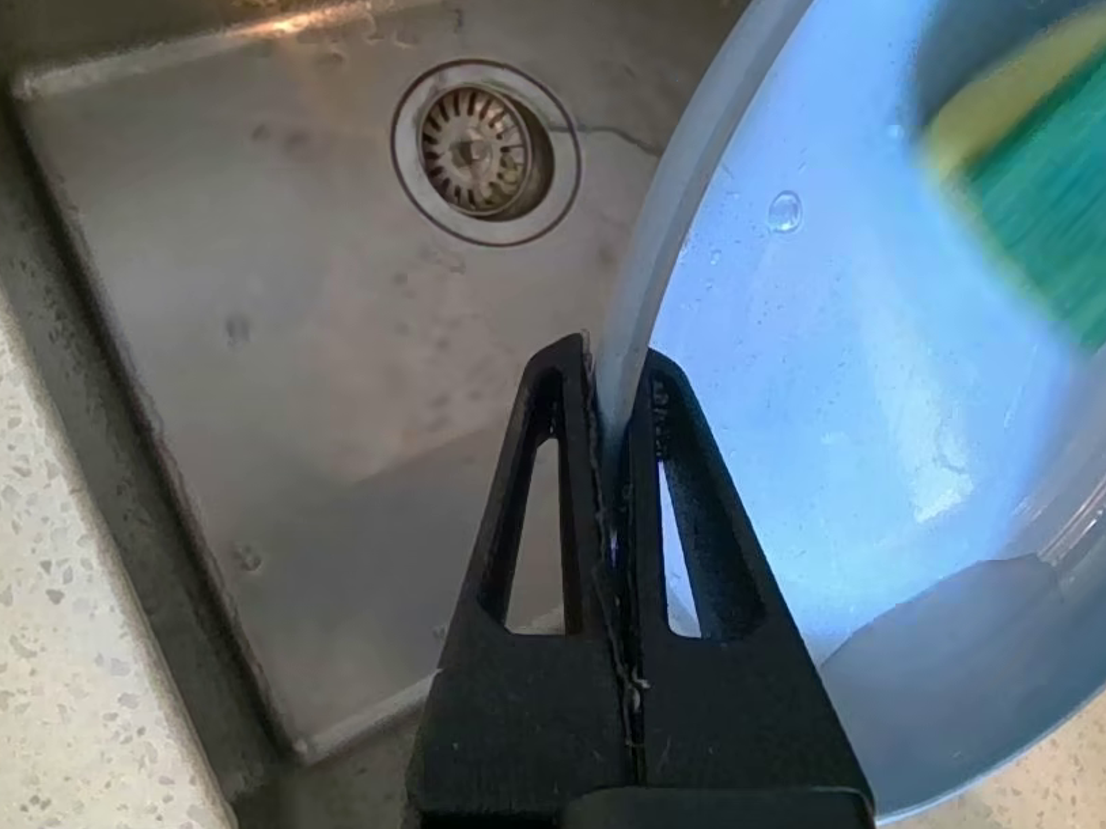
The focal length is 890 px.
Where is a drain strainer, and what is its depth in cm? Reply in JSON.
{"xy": [483, 147], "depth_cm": 54.1}
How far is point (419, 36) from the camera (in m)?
0.539
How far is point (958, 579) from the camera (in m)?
0.228
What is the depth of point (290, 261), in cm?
48.9
